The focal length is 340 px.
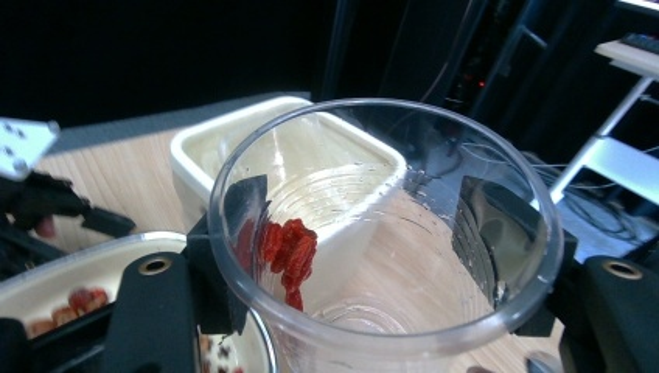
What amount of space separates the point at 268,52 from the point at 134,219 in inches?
44.81

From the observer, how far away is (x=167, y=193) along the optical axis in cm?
42.1

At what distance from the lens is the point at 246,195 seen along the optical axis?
0.094m

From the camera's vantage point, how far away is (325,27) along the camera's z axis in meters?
1.371

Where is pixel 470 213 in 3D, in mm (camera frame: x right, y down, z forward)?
(48, 9, 114)

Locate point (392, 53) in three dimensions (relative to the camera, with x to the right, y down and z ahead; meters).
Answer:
(0.249, -0.520, 1.321)

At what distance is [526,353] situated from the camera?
346 millimetres

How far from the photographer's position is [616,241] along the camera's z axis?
1499 mm

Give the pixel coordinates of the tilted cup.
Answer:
(373, 263)

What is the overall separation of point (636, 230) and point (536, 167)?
0.505m

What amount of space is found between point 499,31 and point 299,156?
1.905 m

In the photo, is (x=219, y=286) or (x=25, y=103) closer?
(x=219, y=286)

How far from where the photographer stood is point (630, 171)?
1.361 m

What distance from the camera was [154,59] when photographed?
1.135m

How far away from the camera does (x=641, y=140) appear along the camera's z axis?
1.489 m

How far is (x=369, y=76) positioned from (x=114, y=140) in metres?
1.017

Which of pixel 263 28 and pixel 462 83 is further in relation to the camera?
pixel 462 83
